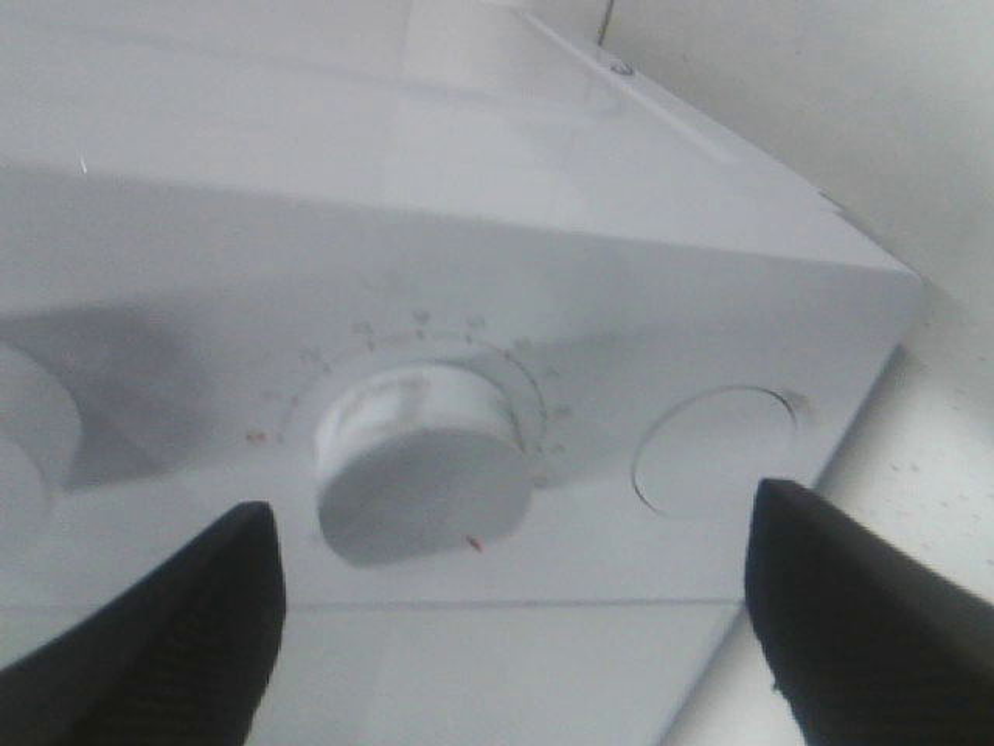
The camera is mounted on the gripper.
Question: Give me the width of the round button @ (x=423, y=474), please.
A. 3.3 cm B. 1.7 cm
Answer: A

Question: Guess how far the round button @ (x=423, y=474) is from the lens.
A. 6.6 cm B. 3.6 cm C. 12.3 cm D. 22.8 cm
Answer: C

